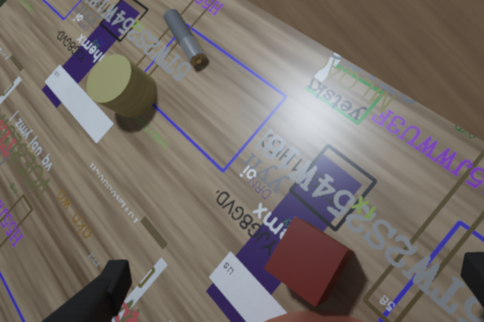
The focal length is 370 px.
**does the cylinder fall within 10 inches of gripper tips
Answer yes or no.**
yes

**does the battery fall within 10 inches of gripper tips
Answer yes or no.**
yes

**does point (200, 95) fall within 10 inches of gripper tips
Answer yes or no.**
yes

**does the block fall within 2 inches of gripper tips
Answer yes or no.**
yes

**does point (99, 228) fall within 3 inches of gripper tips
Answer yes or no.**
no

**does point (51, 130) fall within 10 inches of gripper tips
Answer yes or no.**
yes

